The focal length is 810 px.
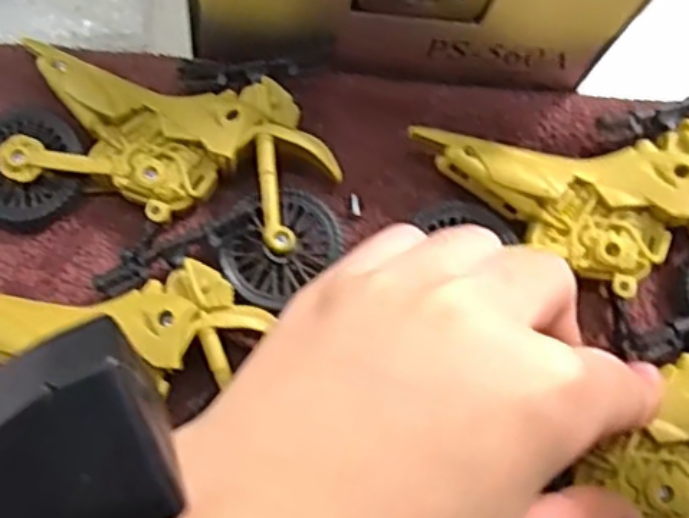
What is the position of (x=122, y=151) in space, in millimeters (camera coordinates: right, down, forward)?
(-68, -33, 239)

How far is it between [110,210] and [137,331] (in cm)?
4.9

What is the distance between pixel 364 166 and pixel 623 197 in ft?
0.25

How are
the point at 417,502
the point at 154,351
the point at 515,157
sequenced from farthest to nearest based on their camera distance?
the point at 515,157 > the point at 154,351 > the point at 417,502

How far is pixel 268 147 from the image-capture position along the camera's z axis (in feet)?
0.79

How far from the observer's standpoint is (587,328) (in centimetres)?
26.0

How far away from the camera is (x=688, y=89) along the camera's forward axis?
266mm

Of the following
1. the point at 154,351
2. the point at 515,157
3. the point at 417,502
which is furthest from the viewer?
the point at 515,157

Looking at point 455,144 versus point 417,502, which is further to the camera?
point 455,144

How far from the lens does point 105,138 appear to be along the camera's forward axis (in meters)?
0.24

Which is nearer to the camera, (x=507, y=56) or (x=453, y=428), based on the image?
(x=453, y=428)

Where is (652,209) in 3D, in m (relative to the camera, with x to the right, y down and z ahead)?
(0.088, -0.015, 0.253)

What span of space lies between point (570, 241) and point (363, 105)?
0.243 ft

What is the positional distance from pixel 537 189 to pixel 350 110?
61 millimetres

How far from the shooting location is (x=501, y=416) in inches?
6.63

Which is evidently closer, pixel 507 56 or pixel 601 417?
pixel 601 417

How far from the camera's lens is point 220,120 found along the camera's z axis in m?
0.24

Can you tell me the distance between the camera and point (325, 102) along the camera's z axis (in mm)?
257

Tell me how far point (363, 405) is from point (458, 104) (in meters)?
0.13

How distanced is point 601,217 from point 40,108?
17.5cm

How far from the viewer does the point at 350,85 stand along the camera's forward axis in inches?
10.16

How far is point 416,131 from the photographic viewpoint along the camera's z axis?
25.3 centimetres

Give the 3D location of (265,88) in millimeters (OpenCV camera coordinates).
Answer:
(-25, -53, 246)
